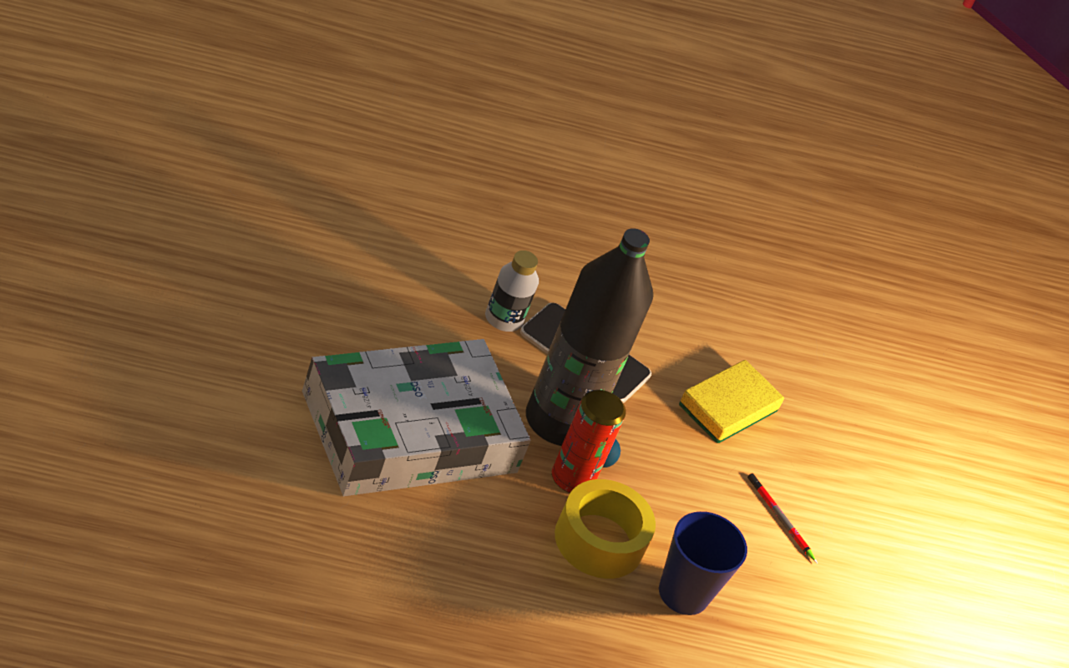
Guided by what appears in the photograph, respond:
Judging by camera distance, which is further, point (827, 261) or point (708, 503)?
point (827, 261)

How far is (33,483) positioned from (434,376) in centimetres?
47.5

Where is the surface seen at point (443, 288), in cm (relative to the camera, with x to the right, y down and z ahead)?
(-11.3, -5.7, 277.6)

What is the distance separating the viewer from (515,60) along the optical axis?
10.247 ft

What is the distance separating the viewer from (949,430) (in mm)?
2846

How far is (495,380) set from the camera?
260.7cm

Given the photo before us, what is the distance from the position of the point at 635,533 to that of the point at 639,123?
75.5 centimetres

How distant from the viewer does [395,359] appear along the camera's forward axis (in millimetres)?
2587

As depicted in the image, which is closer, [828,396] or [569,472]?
[569,472]

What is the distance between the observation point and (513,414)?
2577mm

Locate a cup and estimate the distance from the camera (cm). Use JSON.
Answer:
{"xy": [701, 561], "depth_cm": 254.5}

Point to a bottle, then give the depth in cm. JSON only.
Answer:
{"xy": [513, 292], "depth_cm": 270.6}

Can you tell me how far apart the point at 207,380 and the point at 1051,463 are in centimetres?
108.4

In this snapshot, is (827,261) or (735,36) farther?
(735,36)

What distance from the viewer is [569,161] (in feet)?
9.863

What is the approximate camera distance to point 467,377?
8.524 feet

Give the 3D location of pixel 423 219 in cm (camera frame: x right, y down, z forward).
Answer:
(-14.3, -14.7, 285.2)

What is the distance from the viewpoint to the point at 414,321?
272.3 cm

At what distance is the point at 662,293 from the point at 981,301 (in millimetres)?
473
